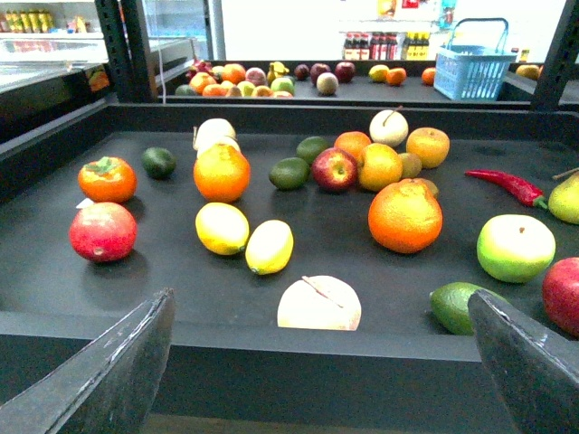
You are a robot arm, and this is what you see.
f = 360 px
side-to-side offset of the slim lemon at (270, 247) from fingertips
Maybe 1.3 in to the left.
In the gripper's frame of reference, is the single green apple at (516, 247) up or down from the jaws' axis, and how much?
Move the gripper 6.6 in down.
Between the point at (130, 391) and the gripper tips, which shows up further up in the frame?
The gripper tips are further up in the frame.
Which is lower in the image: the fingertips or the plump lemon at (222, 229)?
The fingertips are lower in the image.
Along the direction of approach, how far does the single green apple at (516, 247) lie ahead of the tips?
10.8 in.
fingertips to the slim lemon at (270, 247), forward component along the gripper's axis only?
Approximately 11.8 in.
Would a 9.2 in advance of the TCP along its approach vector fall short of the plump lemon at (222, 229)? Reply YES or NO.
YES
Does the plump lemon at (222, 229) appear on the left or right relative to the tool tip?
Left.
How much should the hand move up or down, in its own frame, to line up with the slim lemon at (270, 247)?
The up/down move of the end effector in its own frame that lines it up with the slim lemon at (270, 247) is 7.3 in down.
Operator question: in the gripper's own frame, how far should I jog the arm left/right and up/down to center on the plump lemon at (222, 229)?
You'd move 3.9 in to the left and 7.1 in down.
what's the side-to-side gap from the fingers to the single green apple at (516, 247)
Probably 10.1 in to the right.
